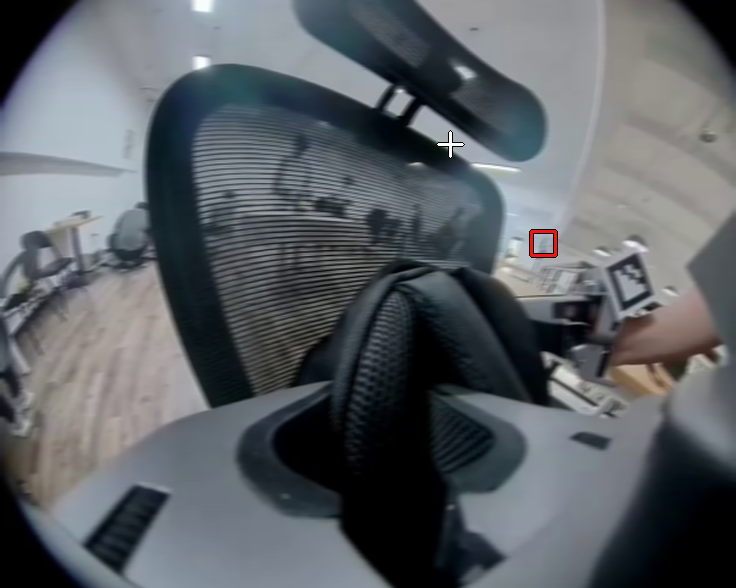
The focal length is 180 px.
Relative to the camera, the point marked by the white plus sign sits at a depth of 4.21 m.
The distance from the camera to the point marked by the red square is 3.58 m.
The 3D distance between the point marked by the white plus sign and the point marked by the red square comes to 3.83 m.
